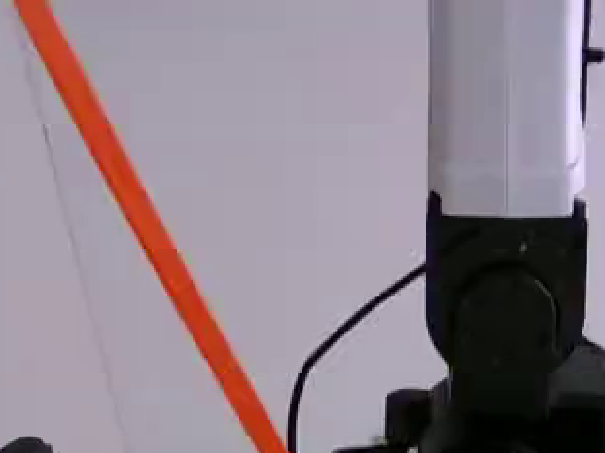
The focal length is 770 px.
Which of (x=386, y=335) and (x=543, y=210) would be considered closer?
(x=543, y=210)

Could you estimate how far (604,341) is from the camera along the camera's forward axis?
0.800m

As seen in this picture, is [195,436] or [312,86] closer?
[312,86]

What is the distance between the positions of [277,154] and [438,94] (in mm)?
546

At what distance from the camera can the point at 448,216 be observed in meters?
0.267

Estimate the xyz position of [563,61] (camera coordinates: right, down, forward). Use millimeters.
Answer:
(89, -56, 252)

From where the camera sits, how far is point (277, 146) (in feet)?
2.637

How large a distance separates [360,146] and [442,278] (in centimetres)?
53.0

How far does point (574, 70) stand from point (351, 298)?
598 millimetres

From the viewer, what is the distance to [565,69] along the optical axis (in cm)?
25.3

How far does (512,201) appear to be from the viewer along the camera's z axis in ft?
0.860

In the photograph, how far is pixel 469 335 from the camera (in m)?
0.269

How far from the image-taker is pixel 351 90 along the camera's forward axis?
2.545ft

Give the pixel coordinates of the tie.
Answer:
(144, 242)

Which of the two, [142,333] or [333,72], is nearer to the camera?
[333,72]

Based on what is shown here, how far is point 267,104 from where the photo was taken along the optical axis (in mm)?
793

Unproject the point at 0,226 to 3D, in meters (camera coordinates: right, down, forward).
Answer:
(-0.285, -0.001, 0.742)

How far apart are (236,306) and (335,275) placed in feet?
0.387
